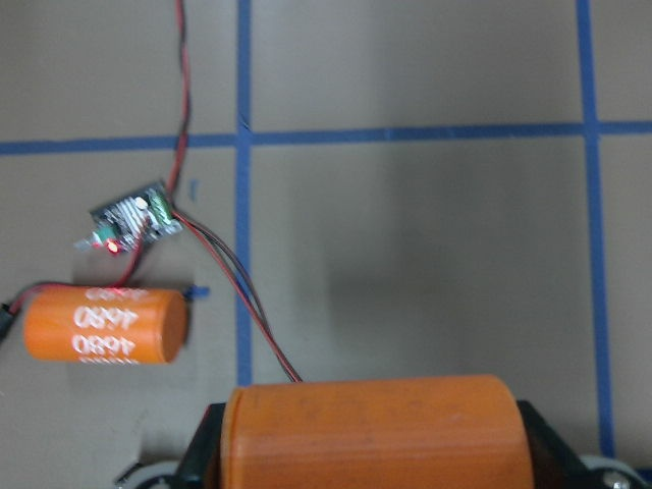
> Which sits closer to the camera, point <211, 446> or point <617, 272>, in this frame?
point <211, 446>
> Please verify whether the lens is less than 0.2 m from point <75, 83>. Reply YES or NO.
NO
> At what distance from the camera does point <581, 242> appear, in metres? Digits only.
0.320
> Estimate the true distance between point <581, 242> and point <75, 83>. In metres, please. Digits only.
0.356
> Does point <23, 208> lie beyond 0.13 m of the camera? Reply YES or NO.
YES
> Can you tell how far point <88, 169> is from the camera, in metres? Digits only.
0.312
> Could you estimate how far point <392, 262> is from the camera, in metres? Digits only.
0.317
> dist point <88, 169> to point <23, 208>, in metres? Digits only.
0.049
